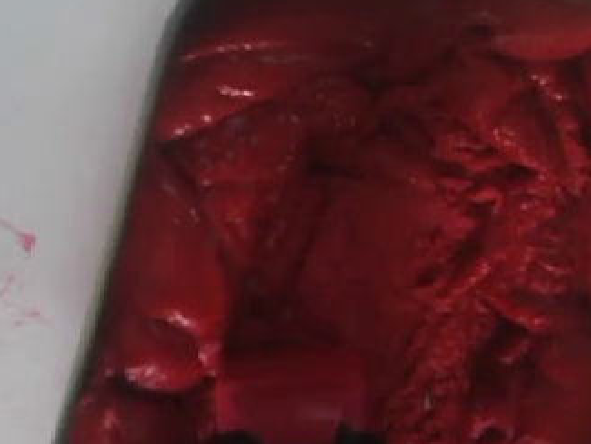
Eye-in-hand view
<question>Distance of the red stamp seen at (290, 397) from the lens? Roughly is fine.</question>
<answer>Approx. 0.11 m.</answer>
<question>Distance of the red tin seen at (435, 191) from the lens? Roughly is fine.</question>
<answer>Approx. 0.12 m.</answer>
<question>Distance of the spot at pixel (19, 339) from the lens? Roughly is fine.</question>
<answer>Approx. 0.14 m.</answer>
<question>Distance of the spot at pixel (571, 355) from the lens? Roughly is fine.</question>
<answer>Approx. 0.11 m.</answer>
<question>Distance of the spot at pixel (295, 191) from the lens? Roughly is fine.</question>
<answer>Approx. 0.11 m.</answer>
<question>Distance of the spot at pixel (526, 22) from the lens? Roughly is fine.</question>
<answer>Approx. 0.11 m.</answer>
